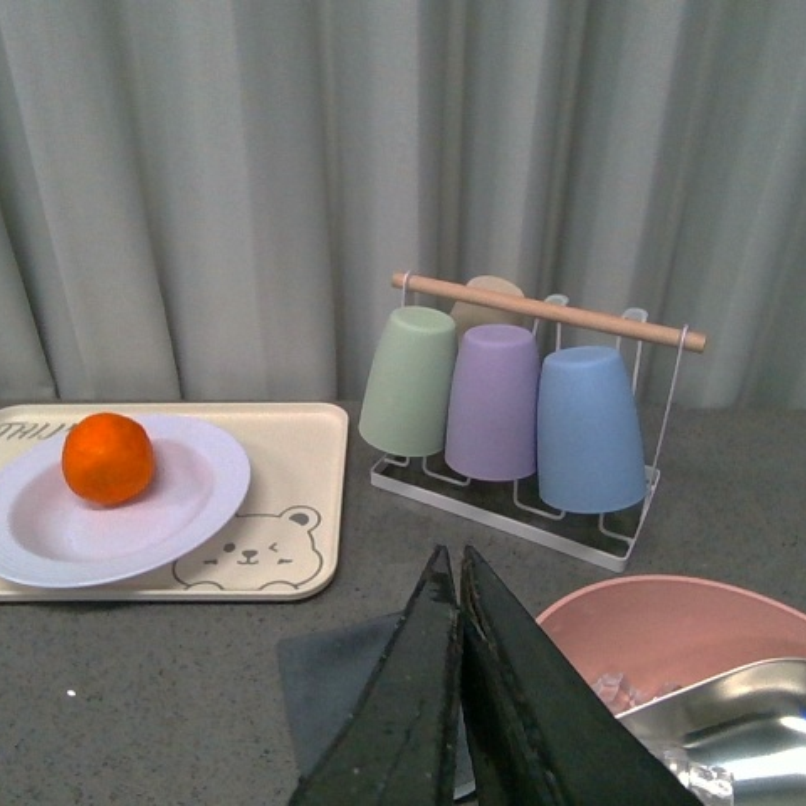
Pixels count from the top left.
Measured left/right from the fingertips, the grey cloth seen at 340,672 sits 36 mm left.
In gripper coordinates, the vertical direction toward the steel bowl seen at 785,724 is down.
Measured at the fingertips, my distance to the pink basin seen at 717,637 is 349 mm.
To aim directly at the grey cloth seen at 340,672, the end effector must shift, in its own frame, down.
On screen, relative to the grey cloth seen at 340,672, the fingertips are higher.
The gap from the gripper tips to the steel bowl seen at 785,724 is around 314 mm.
